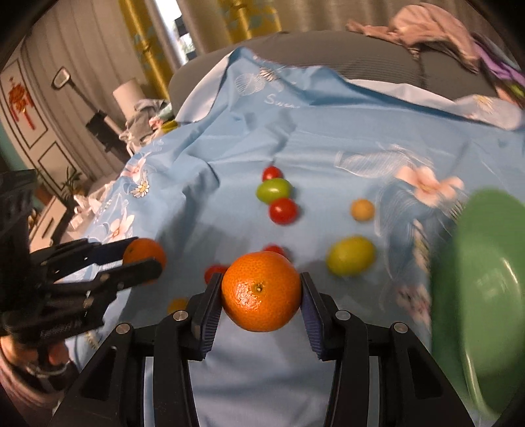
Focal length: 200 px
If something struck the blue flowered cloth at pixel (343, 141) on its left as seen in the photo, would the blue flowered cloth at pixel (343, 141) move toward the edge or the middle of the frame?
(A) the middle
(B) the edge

B

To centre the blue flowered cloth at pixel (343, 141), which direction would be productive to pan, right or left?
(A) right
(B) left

A

